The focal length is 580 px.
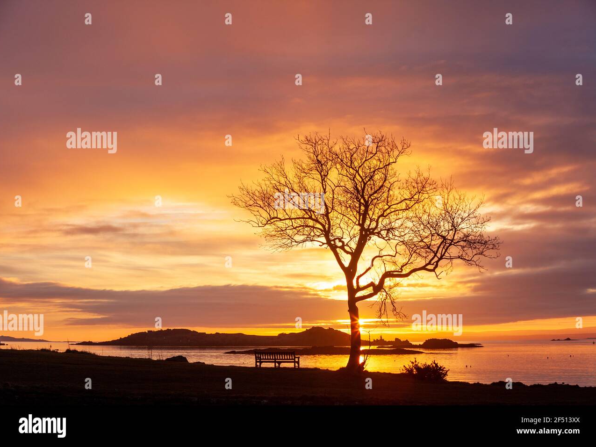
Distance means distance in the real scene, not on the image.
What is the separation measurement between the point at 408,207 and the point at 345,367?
10209mm

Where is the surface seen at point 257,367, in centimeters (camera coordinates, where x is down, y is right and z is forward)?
(929, -260, 3722)

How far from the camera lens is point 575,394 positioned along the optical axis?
82.5 feet

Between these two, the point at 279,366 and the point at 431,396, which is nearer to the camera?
the point at 431,396

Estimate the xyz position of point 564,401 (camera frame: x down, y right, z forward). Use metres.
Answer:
(6.83, 10.25, 22.10)

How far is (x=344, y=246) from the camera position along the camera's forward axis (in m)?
34.2

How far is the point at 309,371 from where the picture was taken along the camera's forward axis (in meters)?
33.6

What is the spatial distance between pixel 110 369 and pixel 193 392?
944 cm

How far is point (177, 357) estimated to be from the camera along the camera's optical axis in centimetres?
4883

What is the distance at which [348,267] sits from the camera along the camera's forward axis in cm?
3403

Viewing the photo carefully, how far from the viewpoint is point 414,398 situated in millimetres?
22319

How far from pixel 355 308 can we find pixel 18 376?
59.1 ft

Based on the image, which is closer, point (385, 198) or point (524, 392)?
point (524, 392)

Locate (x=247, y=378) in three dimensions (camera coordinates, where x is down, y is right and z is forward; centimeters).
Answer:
(745, -242, 2760)

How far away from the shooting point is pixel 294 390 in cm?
2377

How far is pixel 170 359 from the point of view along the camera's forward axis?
1706 inches

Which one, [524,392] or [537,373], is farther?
[537,373]

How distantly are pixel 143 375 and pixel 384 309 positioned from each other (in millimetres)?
14902
